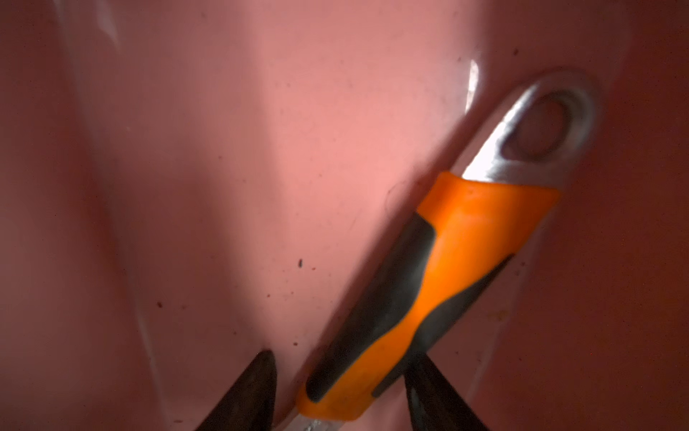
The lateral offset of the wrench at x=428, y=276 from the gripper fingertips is 24 mm right.
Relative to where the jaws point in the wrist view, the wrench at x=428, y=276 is 46 mm up.
